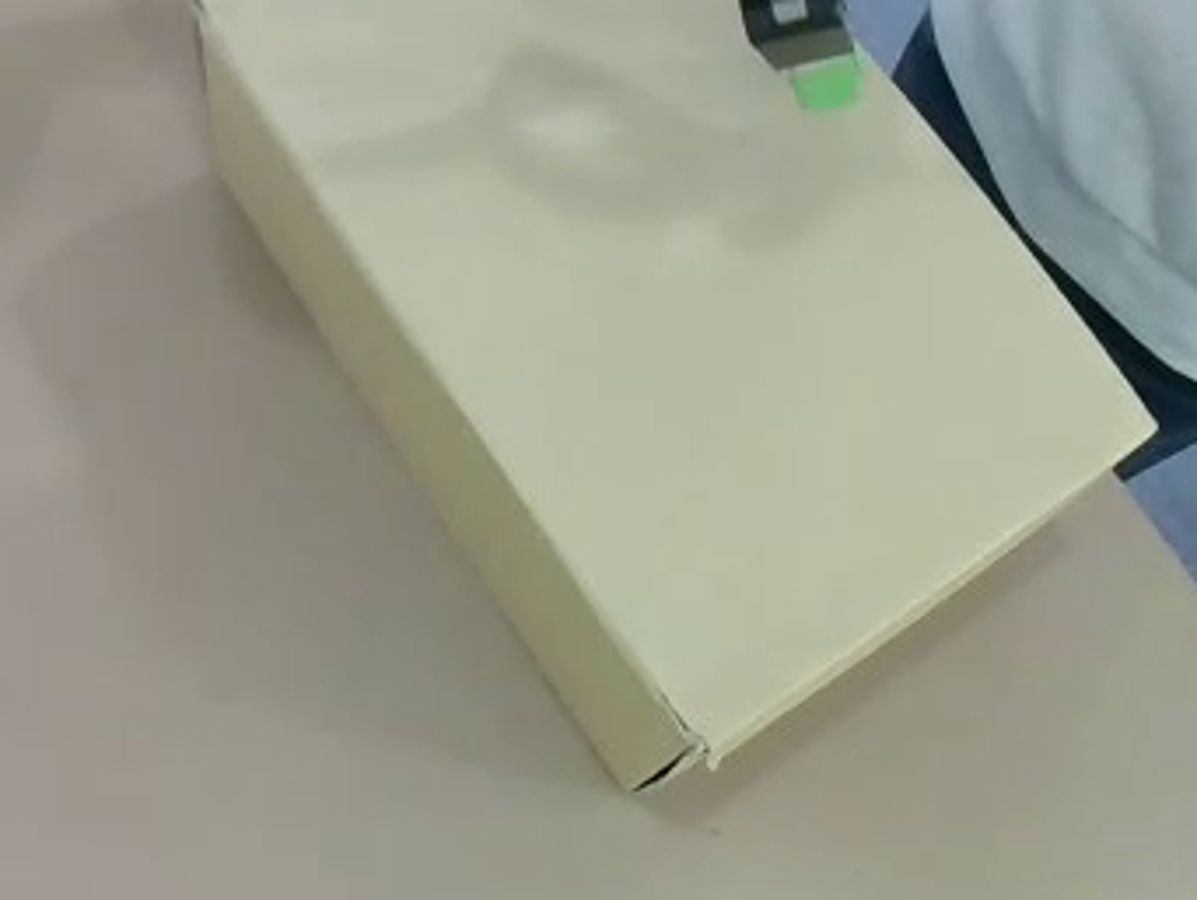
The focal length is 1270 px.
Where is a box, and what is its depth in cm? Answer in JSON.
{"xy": [712, 358], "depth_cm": 41.1}
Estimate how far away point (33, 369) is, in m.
0.490
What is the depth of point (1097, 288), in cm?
70.1
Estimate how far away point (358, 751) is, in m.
0.473
